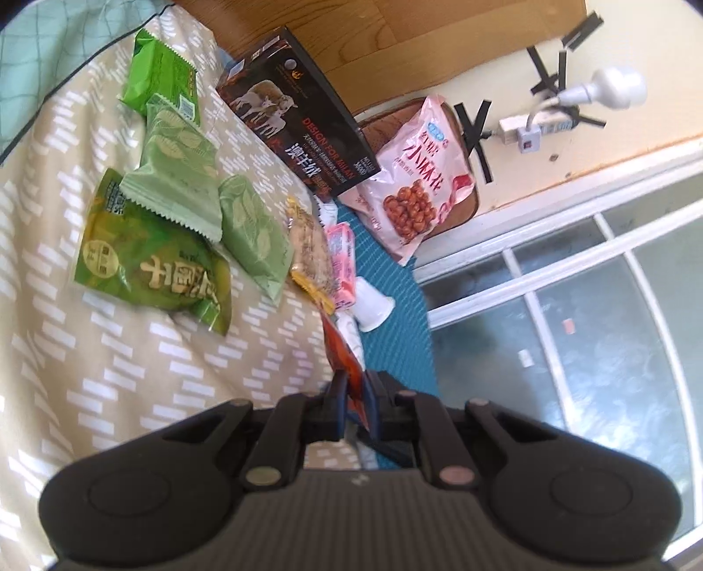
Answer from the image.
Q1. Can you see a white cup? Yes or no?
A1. yes

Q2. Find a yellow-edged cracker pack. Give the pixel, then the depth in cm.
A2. (310, 252), 26.3 centimeters

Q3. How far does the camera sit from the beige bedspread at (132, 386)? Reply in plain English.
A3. Its depth is about 10.5 centimeters.

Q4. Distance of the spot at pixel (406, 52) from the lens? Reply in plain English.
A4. Approximately 35.6 centimeters.

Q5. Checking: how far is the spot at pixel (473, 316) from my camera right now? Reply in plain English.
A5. About 69.5 centimeters.

